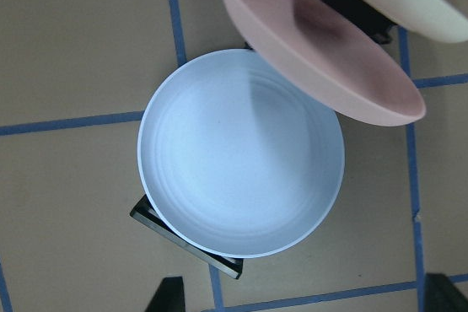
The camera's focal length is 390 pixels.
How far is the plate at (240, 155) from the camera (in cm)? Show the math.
Real size: about 19.9 cm
Edges: (153, 96), (320, 221)
Size in the image = sqrt((320 - 153)^2 + (221 - 96)^2) = 209 px
Depth = focal length * real size / size in the image = 390 * 19.9 / 209 = 37.1 cm
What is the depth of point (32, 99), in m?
0.41
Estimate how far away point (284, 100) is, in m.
0.41
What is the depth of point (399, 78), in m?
0.37
